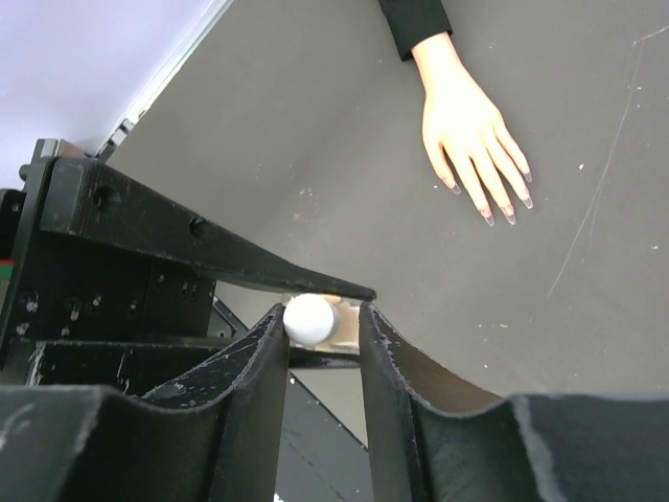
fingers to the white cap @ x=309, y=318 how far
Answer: roughly 0.006 meters
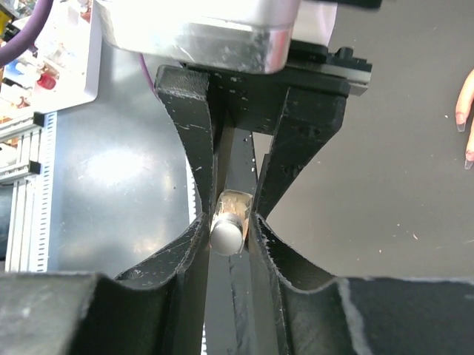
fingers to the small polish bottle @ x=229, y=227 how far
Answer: roughly 0.013 meters
